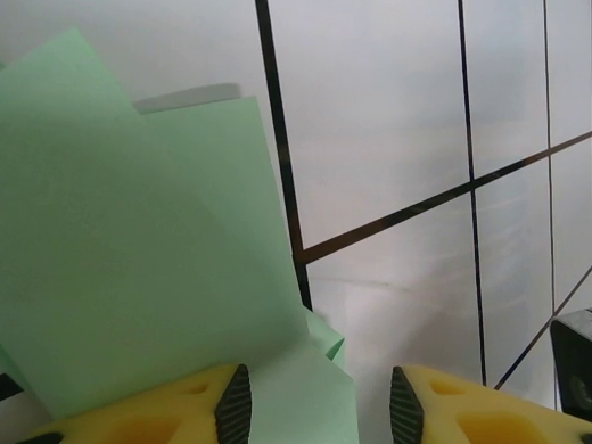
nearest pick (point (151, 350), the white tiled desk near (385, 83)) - point (151, 350)
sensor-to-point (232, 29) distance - 97 mm
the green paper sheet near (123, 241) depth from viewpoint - 77 mm
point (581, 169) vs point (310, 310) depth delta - 179 mm
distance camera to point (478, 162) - 184 mm
